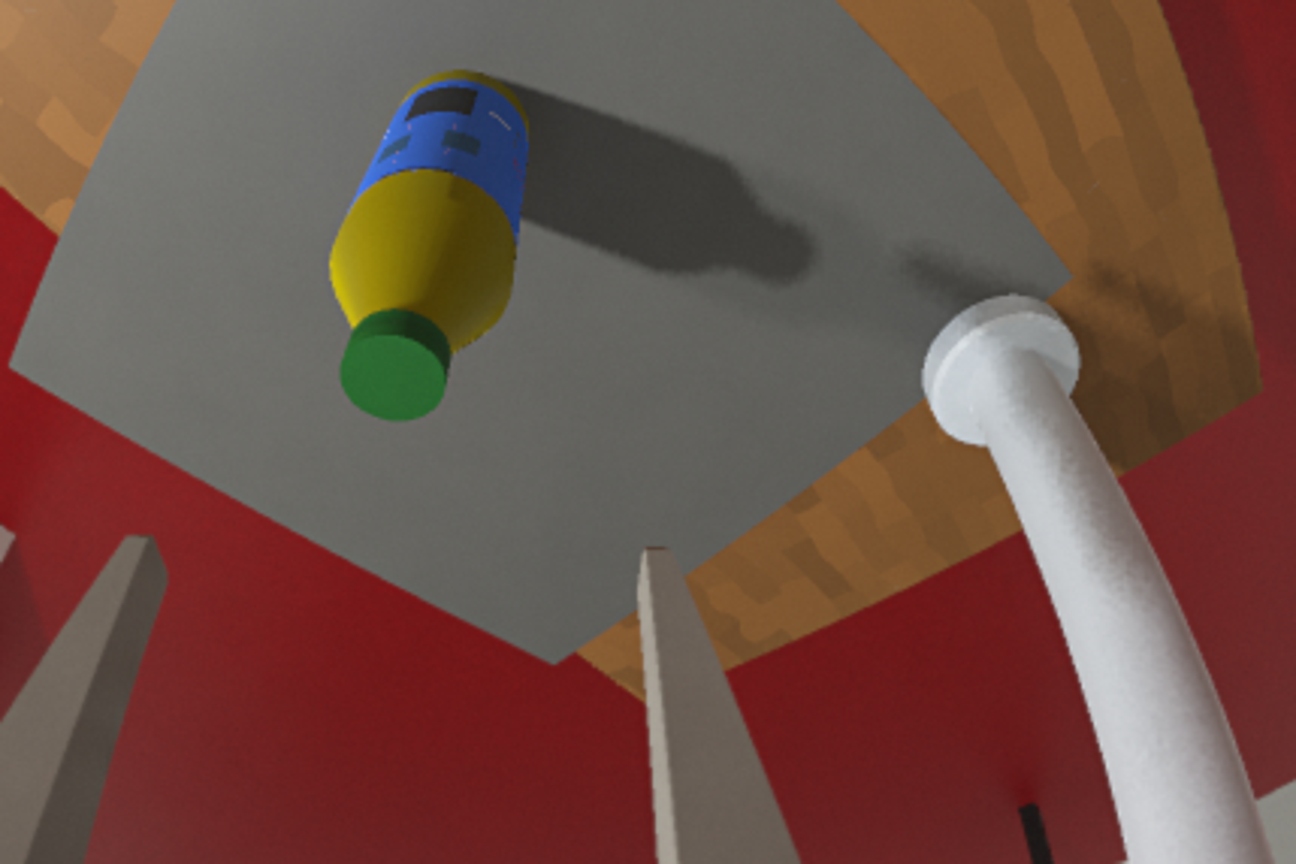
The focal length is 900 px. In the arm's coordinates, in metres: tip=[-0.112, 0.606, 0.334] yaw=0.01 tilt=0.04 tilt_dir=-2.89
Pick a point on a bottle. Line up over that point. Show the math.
Bottle: pixel (430, 240)
Spot straight below the gripper: (500, 67)
Offset right in the image ~ -0.011 m
Offset up in the image ~ -0.009 m
Image right, in the arm's axes = (cos(yaw), sin(yaw)) = (cos(0.01), sin(0.01)) = (1.000, 0.010)
Image up, in the arm's axes = (-sin(yaw), cos(yaw)) = (-0.010, 1.000)
Move = offset right * image right + offset up * image up = -0.011 * (1.000, 0.010) + (-0.009) * (-0.010, 1.000) = (-0.011, -0.009) m
Goal = tip + move = (-0.112, 0.606) + (-0.011, -0.009) = (-0.123, 0.597) m
Length of the move = sqrt((-0.011)**2 + (-0.009)**2) = 0.014 m
Lined up to begin with (within 0.02 m)? 0.014 < 0.02, so yes
